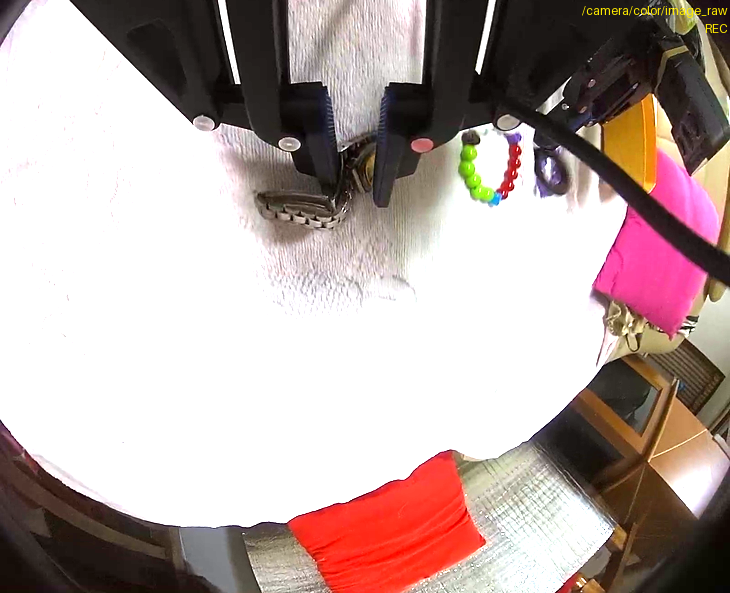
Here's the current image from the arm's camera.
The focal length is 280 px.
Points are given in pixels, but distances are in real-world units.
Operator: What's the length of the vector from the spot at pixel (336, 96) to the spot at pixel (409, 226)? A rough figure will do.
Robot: 3 inches.
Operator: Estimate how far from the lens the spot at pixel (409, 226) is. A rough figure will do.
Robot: 6 inches.
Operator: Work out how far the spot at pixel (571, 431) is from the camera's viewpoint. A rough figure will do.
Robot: 24 inches.
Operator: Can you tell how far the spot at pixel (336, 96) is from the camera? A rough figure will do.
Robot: 4 inches.
